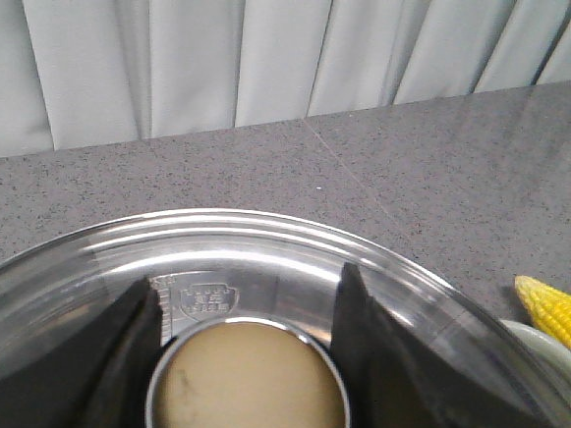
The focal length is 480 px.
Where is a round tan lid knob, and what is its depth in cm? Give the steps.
Pixel: (248, 402)
Edge pixels: (147, 393), (346, 393)
Size in the image = 346 − 147 = 199 px
Actual size ≈ 4.0 cm
Depth = focal length × actual size / size in the image = 480 × 4.0 / 199 = 9.6 cm
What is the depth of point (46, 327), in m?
0.180
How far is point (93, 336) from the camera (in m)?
0.090
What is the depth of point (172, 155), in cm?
49.3
